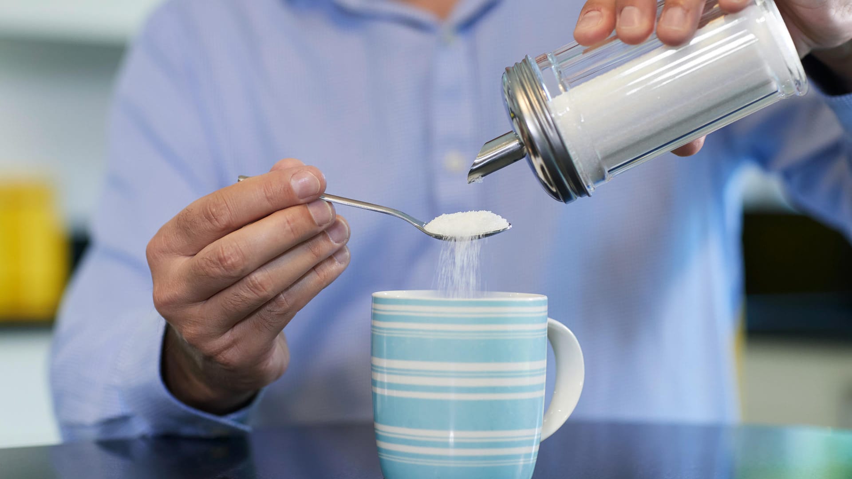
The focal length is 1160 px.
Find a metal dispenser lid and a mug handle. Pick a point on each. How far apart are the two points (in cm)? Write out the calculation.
Metal dispenser lid: at (531, 138), depth ≈ 53.3 cm
Mug handle: at (563, 377), depth ≈ 57.8 cm
Difference in the image plane ≈ 11.7 cm
Depth difference = 57.8 - 53.3 = 4.5 cm
Total distance = sqrt(difference in the image plane^2 + depth difference^2) = sqrt(11.7^2 + 4.5^2) = 12.5 cm
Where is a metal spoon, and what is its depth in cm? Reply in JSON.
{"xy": [393, 213], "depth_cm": 57.0}
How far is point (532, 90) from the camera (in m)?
0.54
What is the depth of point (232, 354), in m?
0.59
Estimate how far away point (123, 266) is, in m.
0.81
